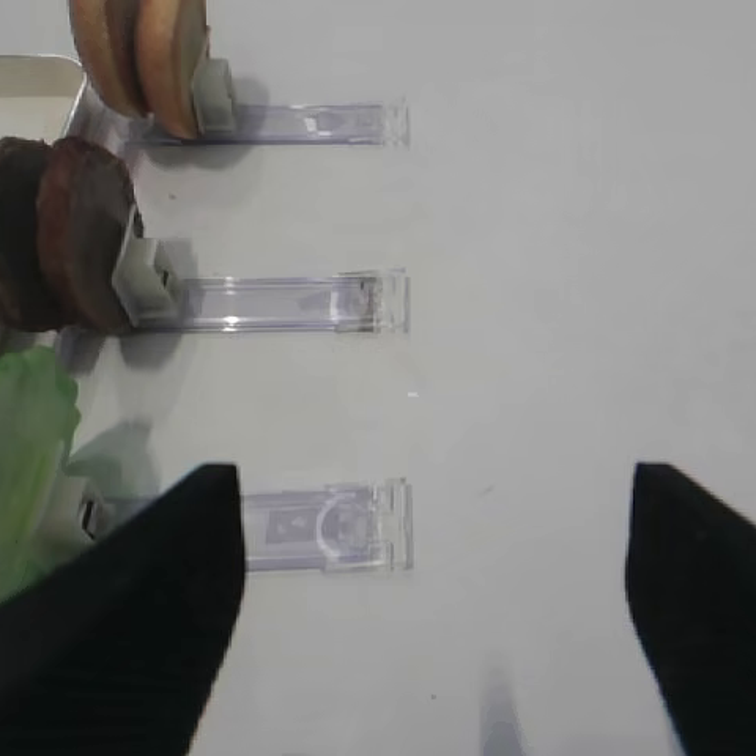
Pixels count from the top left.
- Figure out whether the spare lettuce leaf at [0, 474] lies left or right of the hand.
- Left
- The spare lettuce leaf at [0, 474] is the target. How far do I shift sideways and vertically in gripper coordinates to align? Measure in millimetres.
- 149mm left; 69mm down
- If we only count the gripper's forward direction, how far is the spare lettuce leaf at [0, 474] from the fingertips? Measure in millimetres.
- 129mm
